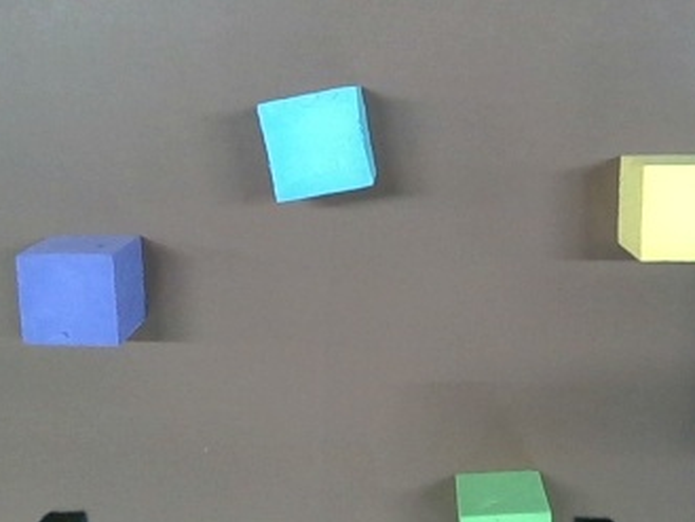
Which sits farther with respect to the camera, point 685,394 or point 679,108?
point 685,394

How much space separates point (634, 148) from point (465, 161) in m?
0.11

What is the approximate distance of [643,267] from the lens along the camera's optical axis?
21.62 inches

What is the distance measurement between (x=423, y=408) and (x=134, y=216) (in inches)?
9.55

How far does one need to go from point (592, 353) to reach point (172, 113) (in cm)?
33.2

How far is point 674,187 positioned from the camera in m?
0.48

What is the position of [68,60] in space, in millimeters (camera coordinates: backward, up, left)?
(-551, 134, 185)

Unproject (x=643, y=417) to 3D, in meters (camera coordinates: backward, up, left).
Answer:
(-0.572, -0.111, -0.210)

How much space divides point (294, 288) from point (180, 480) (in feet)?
0.56

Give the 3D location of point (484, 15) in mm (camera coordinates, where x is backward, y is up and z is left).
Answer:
(-522, 159, -89)

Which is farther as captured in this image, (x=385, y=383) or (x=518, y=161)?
(x=385, y=383)

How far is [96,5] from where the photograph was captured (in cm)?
54.1

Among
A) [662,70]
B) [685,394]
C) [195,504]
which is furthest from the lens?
[195,504]

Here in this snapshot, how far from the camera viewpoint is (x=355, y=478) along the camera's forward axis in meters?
0.60

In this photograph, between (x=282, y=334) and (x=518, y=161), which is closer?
(x=518, y=161)

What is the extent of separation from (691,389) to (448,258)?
0.20 meters

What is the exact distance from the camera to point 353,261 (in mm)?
564

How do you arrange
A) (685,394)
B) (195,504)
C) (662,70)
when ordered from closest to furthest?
(662,70) < (685,394) < (195,504)

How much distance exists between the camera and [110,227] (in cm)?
57.3

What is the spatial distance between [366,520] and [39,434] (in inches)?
9.75

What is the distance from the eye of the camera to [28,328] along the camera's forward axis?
527mm

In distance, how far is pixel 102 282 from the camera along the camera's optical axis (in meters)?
0.52

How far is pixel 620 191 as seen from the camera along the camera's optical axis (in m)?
0.54
